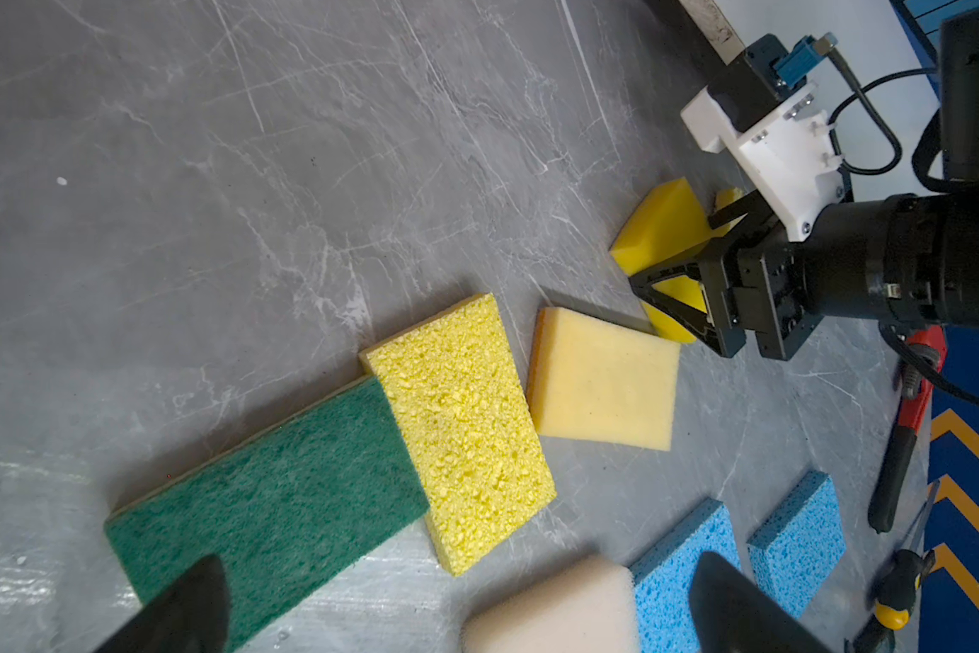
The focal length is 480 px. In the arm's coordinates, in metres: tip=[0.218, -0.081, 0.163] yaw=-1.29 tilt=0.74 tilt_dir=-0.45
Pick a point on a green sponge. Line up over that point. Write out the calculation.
Green sponge: at (291, 505)
Spot straight below the gripper: (310, 452)
Error right in the image ≈ -0.007 m
Error up in the image ≈ -0.020 m
Image right, in the arm's axes = (cos(yaw), sin(yaw)) = (cos(-1.29), sin(-1.29)) = (0.277, -0.961)
Image up, in the arm's axes = (-sin(yaw), cos(yaw)) = (0.961, 0.277)
Move = error right × image right + error up × image up = -0.007 × (0.277, -0.961) + (-0.020) × (0.961, 0.277) = (-0.021, 0.001) m
Goal = tip + move = (0.218, -0.081) + (-0.021, 0.001) = (0.197, -0.080) m
Length of the move = √((-0.021)² + 0.001²) = 0.021 m
Lined up already (within 0.02 m)? 0.021 ≥ 0.02, so no
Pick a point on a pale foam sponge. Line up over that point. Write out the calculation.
Pale foam sponge: at (551, 649)
Spot straight below the gripper: (310, 452)
Error right in the image ≈ 0.130 m
Error up in the image ≈ -0.115 m
Image right, in the arm's axes = (cos(yaw), sin(yaw)) = (cos(-1.29), sin(-1.29)) = (0.277, -0.961)
Image up, in the arm's axes = (-sin(yaw), cos(yaw)) = (0.961, 0.277)
Move = error right × image right + error up × image up = 0.130 × (0.277, -0.961) + (-0.115) × (0.961, 0.277) = (-0.075, -0.157) m
Goal = tip + move = (0.218, -0.081) + (-0.075, -0.157) = (0.143, -0.238) m
Length of the move = √((-0.075)² + (-0.157)²) = 0.174 m
Lined up already (within 0.02 m)? 0.174 ≥ 0.02, so no
